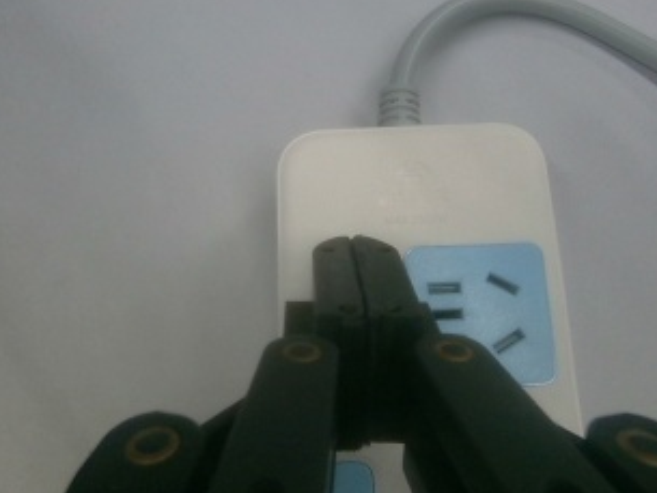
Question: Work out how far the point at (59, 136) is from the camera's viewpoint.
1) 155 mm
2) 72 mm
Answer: 1

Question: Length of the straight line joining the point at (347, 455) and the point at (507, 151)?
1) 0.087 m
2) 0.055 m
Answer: 1

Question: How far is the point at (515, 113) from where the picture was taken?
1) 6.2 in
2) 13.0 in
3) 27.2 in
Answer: 1

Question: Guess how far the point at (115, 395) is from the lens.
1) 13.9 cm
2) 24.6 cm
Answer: 1

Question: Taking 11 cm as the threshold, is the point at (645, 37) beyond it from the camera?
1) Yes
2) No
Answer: 1

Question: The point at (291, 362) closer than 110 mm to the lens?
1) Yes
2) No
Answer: 1

